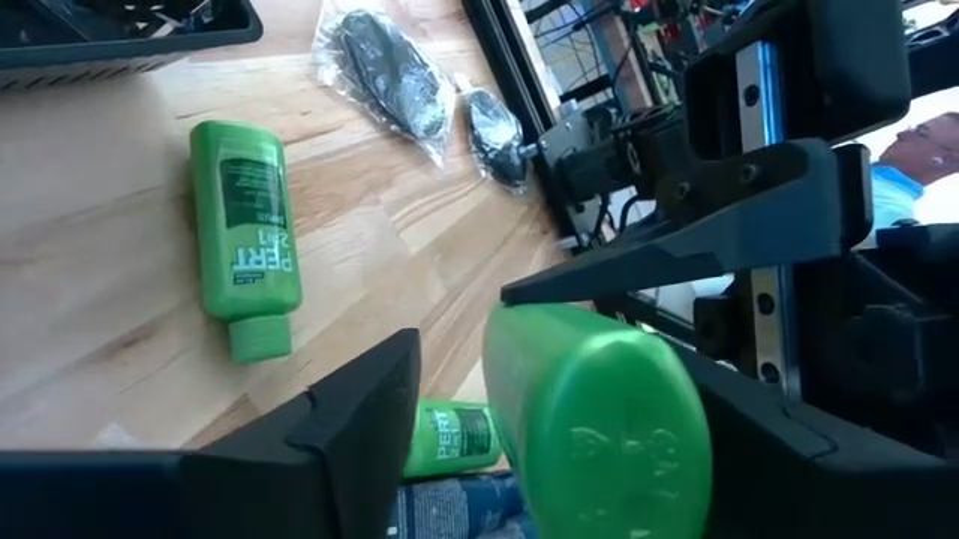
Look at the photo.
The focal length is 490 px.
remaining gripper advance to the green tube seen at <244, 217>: 9 centimetres
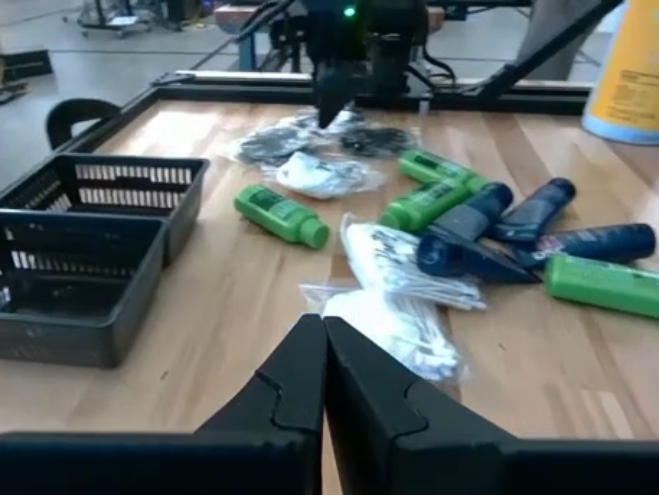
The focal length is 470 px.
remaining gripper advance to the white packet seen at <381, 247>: 23 centimetres
